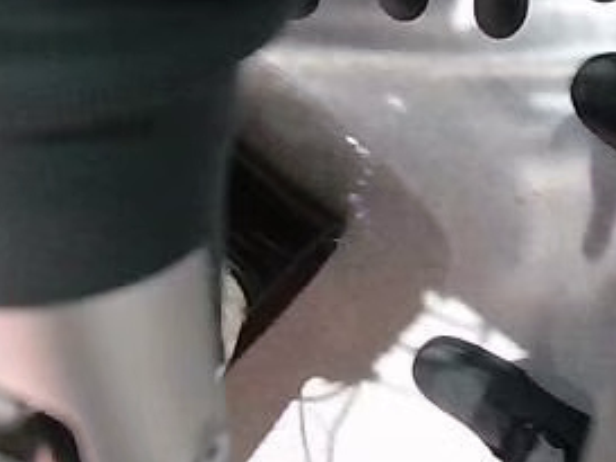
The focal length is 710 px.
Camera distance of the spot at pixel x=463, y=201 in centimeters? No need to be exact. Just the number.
63
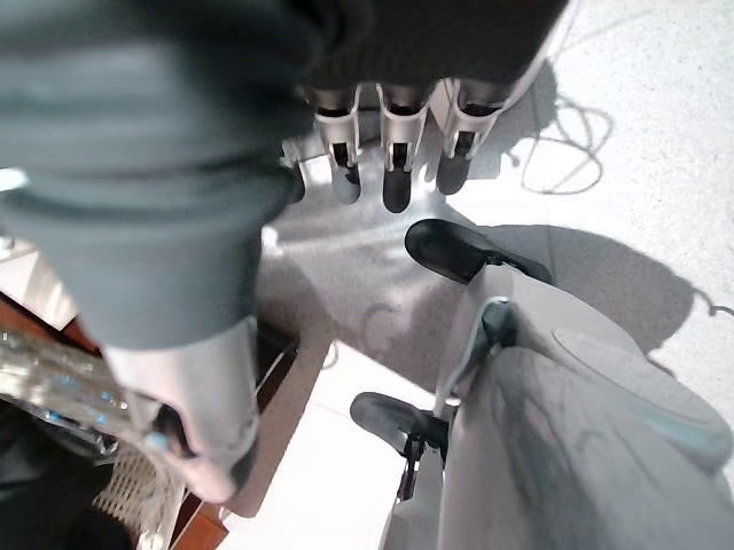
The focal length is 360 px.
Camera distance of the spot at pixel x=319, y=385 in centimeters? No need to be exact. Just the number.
67
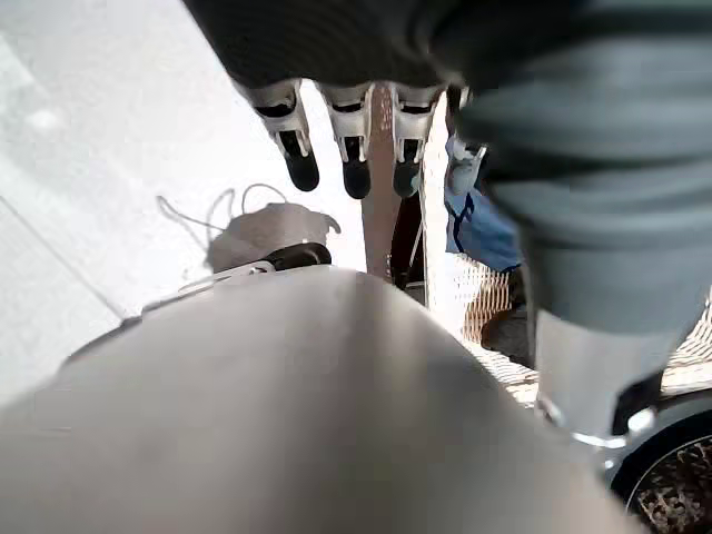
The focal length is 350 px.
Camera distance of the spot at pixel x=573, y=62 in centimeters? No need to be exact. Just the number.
5
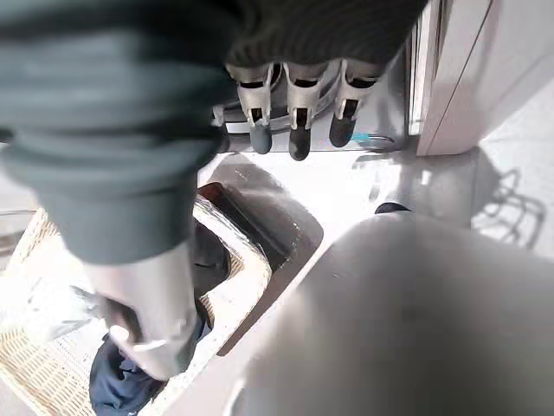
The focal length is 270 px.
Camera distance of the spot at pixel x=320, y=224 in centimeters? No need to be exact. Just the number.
58
